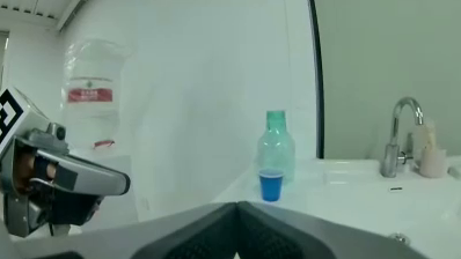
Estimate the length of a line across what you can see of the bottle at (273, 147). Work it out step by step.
Physical span ≈ 12.2 cm
Endpoints: (257, 147), (294, 147)
Apparent span = 294 − 257 = 37 px
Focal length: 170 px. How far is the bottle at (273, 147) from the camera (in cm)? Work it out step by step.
Depth = focal length × physical span ÷ apparent span = 170 × 12.2 ÷ 37 = 56.1 cm
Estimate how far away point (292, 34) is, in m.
0.650
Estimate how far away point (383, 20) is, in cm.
60.1
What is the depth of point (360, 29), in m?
0.651
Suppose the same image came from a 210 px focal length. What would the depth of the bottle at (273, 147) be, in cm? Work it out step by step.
Depth = focal length × physical span ÷ apparent span = 210 × 12.2 ÷ 37 = 69.2 cm
